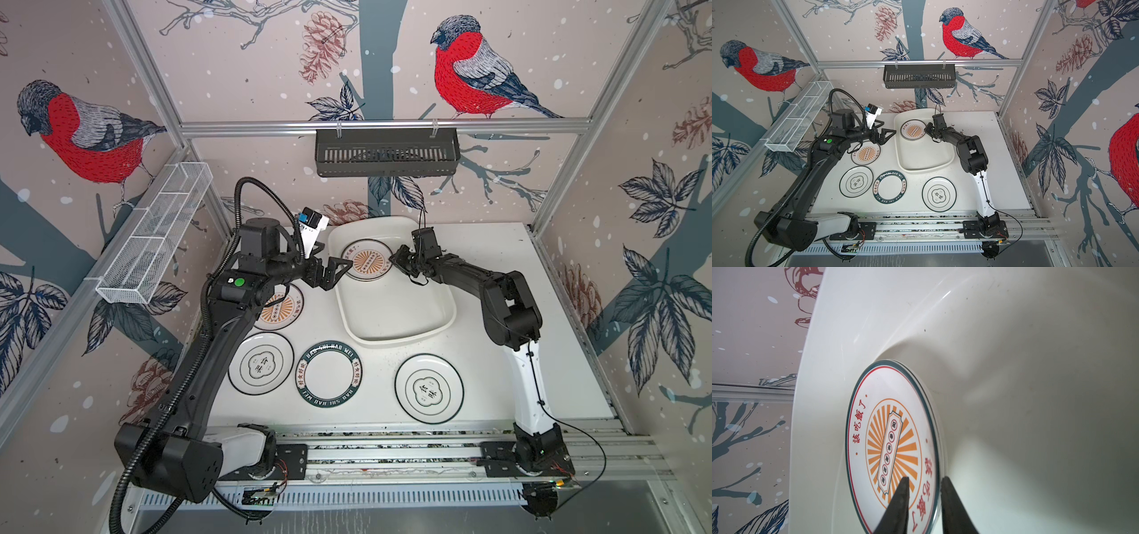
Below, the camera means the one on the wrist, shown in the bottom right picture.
Query: What is the current distance between the fingertips and the orange sunburst plate at (892,443)? A rough figure will do.
Result: 3 in
